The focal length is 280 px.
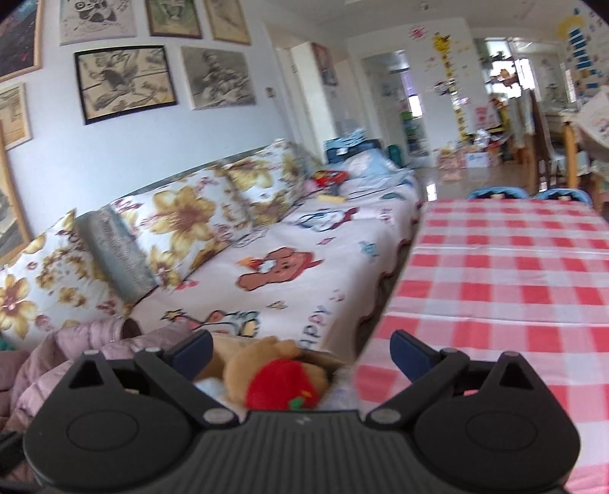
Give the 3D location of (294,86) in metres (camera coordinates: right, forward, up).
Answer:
(-0.087, 2.388, 1.772)

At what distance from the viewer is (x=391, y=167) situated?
1550 millimetres

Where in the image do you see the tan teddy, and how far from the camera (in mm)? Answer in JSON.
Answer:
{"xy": [267, 365], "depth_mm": 202}

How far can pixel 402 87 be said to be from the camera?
382.3 centimetres

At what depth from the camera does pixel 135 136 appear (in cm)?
95.7

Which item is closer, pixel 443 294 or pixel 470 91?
pixel 443 294

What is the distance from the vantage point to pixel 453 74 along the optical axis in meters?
2.659

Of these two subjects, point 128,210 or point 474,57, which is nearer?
point 128,210

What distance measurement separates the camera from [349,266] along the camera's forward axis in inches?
29.16

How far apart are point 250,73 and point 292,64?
115.0 cm

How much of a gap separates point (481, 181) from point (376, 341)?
3073 mm

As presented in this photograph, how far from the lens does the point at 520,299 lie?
1.060 feet

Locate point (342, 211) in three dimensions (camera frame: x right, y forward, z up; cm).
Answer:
(16.6, 120.1, 24.0)

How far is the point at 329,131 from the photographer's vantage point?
2.581m

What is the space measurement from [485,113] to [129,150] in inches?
148.82

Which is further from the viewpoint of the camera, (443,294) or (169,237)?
(169,237)

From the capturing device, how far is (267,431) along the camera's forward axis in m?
0.051

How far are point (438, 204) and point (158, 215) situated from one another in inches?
33.96
